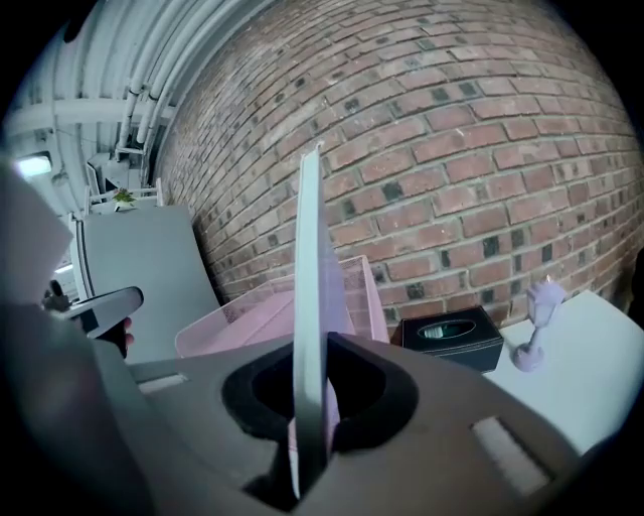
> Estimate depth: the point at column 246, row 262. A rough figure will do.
56 cm.
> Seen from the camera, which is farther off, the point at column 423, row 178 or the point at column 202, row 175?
The point at column 202, row 175.
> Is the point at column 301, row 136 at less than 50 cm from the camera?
Yes.
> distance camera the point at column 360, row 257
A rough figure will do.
36 cm.
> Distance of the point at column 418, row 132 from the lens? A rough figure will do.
23 cm.
